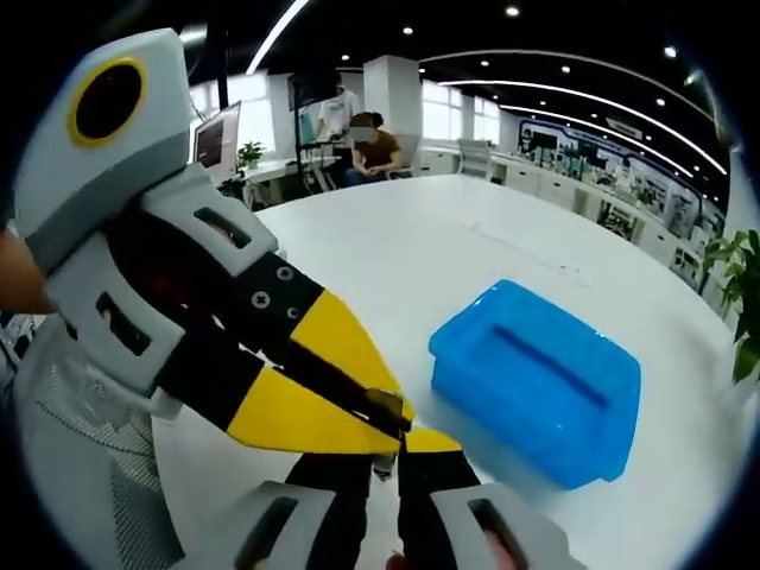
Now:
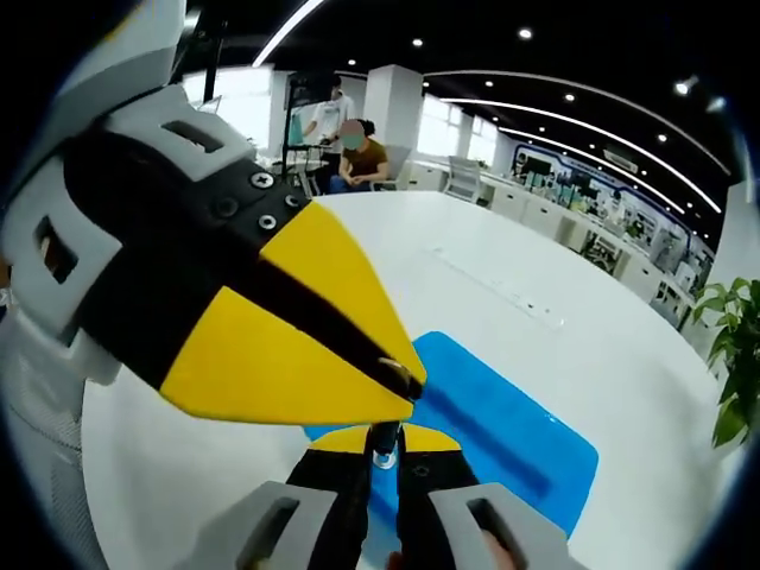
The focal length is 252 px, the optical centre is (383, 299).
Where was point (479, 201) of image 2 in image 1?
[493, 180]
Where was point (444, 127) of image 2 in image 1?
[447, 110]
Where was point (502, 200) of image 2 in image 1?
[516, 177]
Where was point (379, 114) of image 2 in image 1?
[381, 105]
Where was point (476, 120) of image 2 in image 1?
[477, 100]
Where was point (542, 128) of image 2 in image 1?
[542, 102]
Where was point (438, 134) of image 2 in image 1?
[442, 118]
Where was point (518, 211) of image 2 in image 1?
[532, 187]
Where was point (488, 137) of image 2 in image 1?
[491, 115]
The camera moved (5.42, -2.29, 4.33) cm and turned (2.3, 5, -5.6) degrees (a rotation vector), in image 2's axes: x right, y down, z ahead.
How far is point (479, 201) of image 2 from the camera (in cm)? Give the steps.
Match in image 1: (493, 180)
Lens distortion: too large to triangulate
Estimated depth ≈ 248.2 cm
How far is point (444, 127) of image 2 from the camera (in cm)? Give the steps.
Match in image 1: (447, 110)
Lens distortion: too large to triangulate
Estimated depth ≈ 412.6 cm
